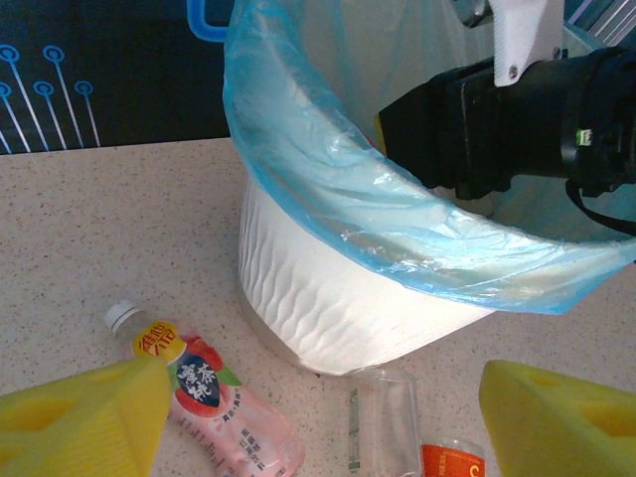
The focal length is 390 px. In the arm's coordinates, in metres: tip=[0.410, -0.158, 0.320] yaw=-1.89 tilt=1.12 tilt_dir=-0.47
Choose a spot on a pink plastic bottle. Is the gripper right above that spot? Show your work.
Pink plastic bottle: at (248, 439)
Spot straight below the gripper: (226, 469)
Gap right in the image ≈ 0.013 m
Gap up in the image ≈ 0.019 m
Image right, in the arm's axes = (cos(yaw), sin(yaw)) = (cos(-1.89), sin(-1.89)) = (-0.314, -0.949)
Image up, in the arm's axes = (-sin(yaw), cos(yaw)) = (0.949, -0.314)
Move = gap right × image right + gap up × image up = 0.013 × (-0.314, -0.949) + 0.019 × (0.949, -0.314) = (0.014, -0.018) m
New position = tip + move = (0.410, -0.158) + (0.014, -0.018) = (0.424, -0.176) m
Length of the move = √(0.014² + (-0.018)²) = 0.023 m
Lined up (within 0.02 m)? 0.023 ≥ 0.02, so no
